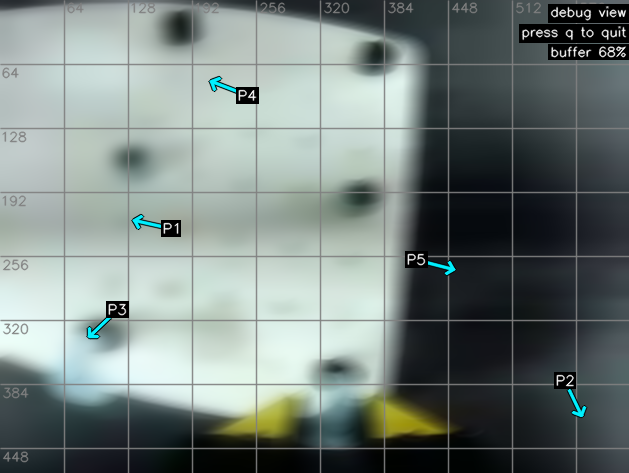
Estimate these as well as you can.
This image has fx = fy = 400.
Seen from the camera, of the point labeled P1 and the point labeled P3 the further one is the point labeled P1.
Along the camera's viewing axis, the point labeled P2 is 5.8 in out.
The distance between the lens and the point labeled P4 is 5.7 in.
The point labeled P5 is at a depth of 5.9 in.
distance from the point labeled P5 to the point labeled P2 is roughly 4.1 in
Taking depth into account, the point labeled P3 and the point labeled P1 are 1.7 in apart.
